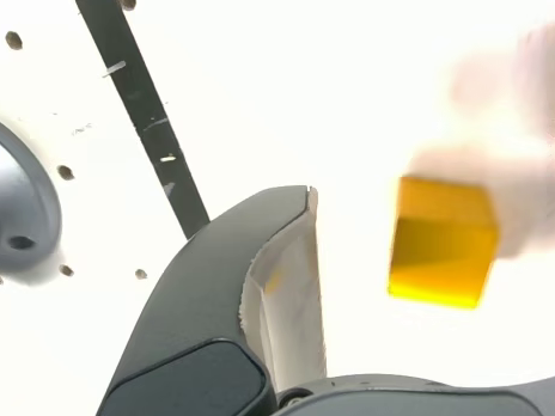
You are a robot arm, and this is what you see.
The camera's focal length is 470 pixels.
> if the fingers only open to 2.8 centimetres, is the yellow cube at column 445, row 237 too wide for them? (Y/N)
Y
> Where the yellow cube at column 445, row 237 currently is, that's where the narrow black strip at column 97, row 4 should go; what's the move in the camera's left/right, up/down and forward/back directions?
14.6 centimetres right, 10.2 centimetres down, 2.0 centimetres back
